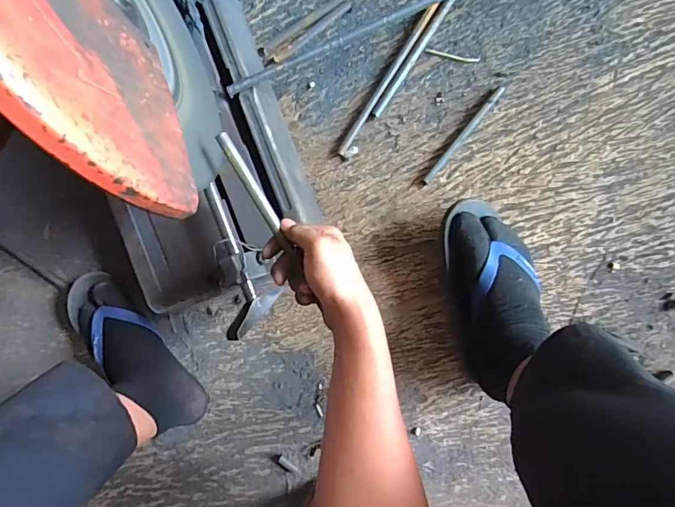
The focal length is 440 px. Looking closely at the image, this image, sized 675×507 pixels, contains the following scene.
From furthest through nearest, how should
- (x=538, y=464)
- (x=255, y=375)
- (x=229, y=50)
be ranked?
(x=255, y=375)
(x=229, y=50)
(x=538, y=464)

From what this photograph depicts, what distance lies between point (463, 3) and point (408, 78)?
0.11m

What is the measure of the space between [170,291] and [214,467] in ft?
0.95

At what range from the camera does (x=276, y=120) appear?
582mm

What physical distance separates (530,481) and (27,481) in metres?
0.41

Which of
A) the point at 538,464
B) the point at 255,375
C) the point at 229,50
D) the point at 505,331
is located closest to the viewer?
the point at 538,464

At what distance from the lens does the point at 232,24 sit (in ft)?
1.85

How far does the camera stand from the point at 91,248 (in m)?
0.67

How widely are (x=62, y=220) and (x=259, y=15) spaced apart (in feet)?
1.42

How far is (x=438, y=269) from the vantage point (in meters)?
0.59

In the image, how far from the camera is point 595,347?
0.33m

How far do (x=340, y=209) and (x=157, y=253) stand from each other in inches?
10.15

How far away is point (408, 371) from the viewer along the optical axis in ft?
2.00

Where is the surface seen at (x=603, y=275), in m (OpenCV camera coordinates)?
(0.338, 0.028, 0.554)

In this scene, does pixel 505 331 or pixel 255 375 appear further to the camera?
pixel 255 375

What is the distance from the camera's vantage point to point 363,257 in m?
0.61

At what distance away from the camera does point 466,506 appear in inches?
23.63

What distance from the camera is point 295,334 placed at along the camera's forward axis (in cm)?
63.3

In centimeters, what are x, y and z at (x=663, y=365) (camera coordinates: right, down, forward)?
(40.9, 14.1, 54.6)

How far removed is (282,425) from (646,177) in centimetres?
59.1

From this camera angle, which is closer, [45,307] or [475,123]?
[475,123]

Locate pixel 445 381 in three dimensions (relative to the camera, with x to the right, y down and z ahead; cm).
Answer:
(14.9, 17.7, 60.2)

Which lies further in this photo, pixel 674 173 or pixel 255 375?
pixel 255 375
